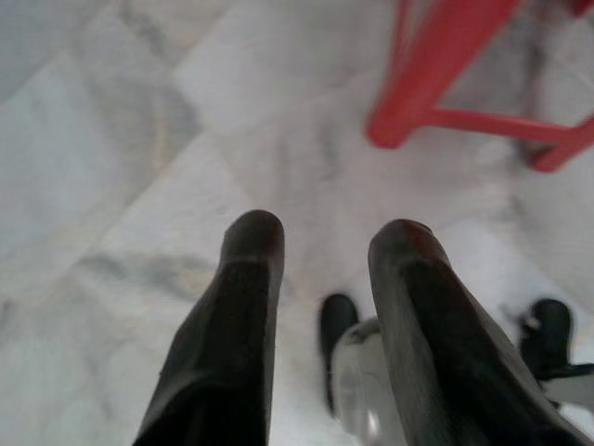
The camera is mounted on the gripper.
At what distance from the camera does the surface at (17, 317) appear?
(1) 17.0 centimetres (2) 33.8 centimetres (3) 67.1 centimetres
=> (3)
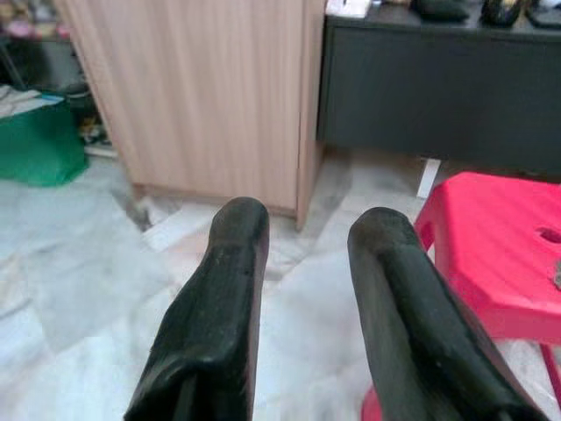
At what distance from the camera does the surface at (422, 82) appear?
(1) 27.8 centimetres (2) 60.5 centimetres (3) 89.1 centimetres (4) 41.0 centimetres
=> (3)
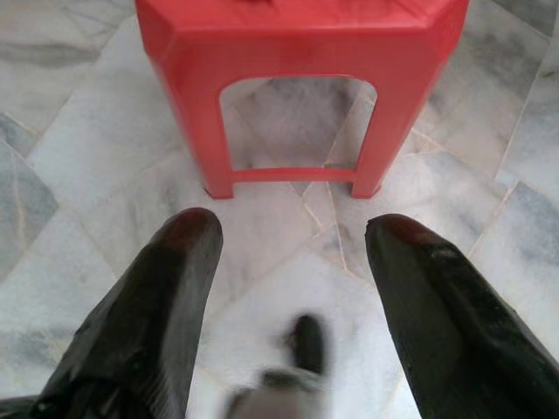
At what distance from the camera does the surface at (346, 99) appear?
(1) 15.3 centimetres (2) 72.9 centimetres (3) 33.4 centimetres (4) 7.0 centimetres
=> (2)
